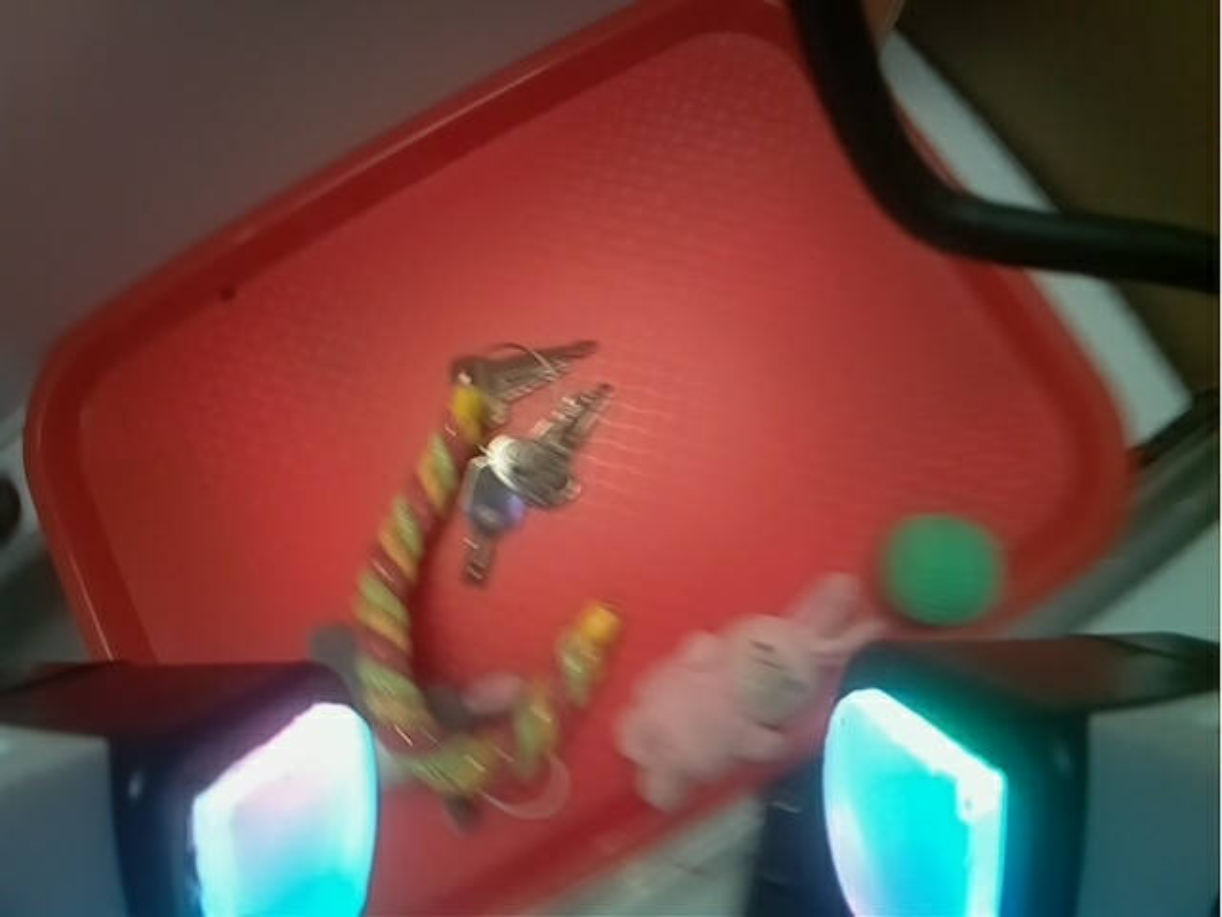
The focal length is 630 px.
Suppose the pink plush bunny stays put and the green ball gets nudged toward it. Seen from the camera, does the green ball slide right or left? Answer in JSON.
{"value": "left"}
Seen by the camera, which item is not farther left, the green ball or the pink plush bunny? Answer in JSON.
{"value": "the green ball"}
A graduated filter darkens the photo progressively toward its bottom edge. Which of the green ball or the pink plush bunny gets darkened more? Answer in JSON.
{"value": "the pink plush bunny"}
